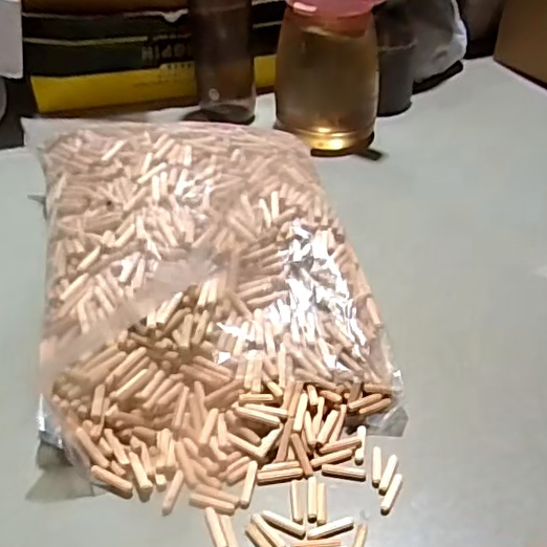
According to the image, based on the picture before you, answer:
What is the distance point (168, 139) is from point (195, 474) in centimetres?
29.1

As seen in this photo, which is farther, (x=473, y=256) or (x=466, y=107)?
(x=466, y=107)

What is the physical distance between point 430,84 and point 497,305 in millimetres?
475

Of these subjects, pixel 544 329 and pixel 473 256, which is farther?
pixel 473 256

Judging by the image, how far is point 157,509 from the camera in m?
0.37

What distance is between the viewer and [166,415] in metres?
0.40

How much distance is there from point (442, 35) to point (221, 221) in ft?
1.85

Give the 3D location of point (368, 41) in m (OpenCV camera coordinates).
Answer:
(0.106, -0.242, 0.705)

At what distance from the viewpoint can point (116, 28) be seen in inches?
30.19

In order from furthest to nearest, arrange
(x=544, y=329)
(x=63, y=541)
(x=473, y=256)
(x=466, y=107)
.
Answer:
(x=466, y=107) > (x=473, y=256) > (x=544, y=329) > (x=63, y=541)

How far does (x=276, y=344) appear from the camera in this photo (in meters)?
0.43

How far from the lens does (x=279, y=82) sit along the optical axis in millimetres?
731

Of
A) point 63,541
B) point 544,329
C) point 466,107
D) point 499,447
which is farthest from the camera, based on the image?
point 466,107

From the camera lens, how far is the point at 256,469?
1.239 feet

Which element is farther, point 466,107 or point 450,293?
point 466,107

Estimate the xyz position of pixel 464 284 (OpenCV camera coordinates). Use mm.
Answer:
(177, 11, 551)

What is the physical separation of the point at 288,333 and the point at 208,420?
0.276 feet

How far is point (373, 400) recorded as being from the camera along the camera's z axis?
0.41 meters

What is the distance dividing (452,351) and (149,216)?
25.6 centimetres

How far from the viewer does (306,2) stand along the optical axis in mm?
660

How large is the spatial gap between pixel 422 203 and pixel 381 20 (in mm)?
366

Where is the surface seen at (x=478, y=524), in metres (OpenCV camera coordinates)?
(0.131, 0.160, 0.356)

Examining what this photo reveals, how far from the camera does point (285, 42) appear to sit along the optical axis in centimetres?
71.0
